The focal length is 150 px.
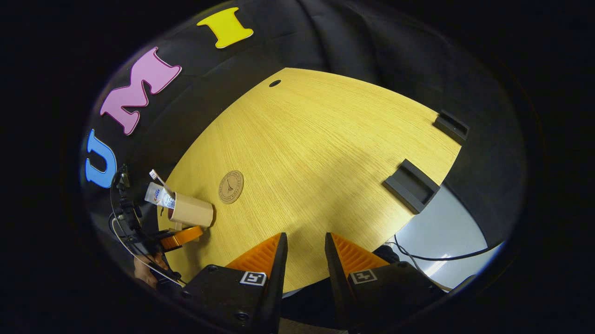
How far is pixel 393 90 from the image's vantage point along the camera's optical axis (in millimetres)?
507

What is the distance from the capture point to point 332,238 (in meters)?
0.128

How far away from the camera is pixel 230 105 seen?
23.41 inches

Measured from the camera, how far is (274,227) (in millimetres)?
249

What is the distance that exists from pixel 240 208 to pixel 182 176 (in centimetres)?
45.3

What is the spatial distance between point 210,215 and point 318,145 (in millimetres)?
317

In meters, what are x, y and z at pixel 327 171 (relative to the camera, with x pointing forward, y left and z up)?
(0.254, -0.050, -0.002)

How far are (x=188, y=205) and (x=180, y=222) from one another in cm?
5.0

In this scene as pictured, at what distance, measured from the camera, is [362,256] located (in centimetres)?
8.9

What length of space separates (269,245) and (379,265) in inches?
3.71

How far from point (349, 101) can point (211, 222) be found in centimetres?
48.9

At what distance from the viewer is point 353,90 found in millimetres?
316

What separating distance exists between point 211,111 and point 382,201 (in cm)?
73.1

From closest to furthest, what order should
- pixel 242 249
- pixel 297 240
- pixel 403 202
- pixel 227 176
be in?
1. pixel 403 202
2. pixel 297 240
3. pixel 242 249
4. pixel 227 176

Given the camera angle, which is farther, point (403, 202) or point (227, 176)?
point (227, 176)

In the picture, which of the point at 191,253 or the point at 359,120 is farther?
the point at 191,253

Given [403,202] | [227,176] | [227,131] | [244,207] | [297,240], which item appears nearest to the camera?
[403,202]

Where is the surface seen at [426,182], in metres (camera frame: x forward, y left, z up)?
(0.151, -0.179, -0.018)

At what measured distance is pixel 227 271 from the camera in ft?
0.211

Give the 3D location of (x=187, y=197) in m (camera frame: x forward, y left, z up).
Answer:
(0.265, 0.256, -0.070)

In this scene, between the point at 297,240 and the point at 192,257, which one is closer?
the point at 297,240

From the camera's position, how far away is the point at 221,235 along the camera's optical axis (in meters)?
0.289

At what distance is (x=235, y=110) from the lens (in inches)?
21.05
